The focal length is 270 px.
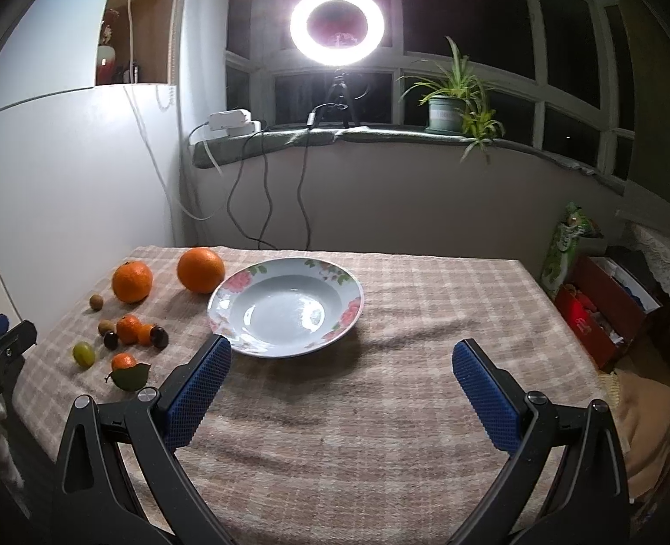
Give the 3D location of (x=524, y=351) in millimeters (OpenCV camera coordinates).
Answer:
(220, 94, 245)

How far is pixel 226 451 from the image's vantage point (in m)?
0.168

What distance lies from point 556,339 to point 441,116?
2.035ft

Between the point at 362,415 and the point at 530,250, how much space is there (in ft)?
2.686

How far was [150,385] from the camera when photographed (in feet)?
0.699

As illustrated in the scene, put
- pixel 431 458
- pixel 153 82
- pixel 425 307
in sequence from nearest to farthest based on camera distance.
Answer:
pixel 431 458
pixel 425 307
pixel 153 82

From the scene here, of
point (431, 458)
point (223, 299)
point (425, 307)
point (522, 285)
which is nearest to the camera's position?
point (431, 458)

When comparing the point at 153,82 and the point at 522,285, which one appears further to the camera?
the point at 153,82

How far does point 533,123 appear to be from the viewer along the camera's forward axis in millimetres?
1074

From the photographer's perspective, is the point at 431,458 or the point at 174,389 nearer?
the point at 174,389

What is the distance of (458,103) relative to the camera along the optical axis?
1.806ft

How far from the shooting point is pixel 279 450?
0.570ft

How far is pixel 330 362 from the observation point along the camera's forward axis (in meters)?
0.257

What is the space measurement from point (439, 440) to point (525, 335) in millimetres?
187

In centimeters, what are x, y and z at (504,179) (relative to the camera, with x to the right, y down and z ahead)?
(47.2, -25.5, 60.5)

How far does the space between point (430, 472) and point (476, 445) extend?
1.82 inches

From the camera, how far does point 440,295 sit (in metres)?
0.349

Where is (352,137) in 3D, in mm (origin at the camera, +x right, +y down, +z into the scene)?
(42, -333, 600)

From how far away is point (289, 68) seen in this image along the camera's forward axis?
109.1 cm

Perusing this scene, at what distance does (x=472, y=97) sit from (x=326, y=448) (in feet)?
2.441

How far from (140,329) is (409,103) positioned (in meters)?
1.429

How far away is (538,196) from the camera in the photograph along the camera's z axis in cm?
61.0
